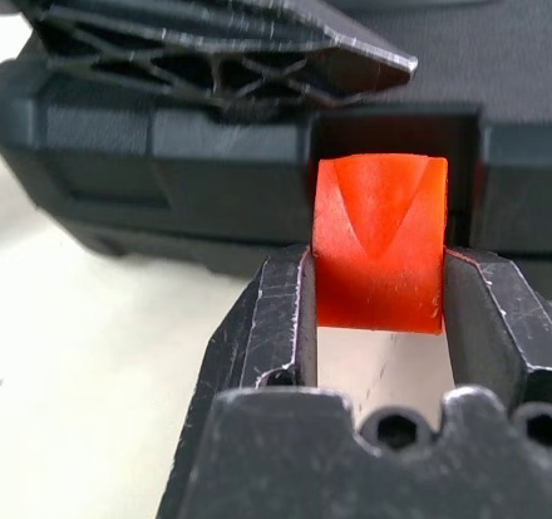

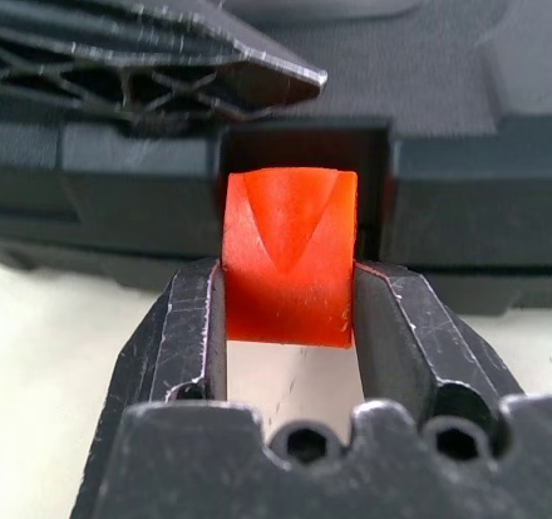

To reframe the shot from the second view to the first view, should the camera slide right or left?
Left.
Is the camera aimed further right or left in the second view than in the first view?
Right.
